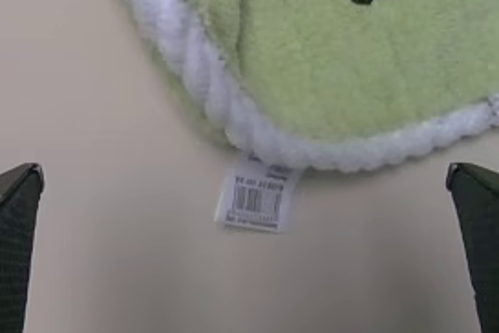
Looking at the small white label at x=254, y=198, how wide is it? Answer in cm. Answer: around 2.0 centimeters
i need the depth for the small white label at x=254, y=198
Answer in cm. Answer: around 20.5 centimeters
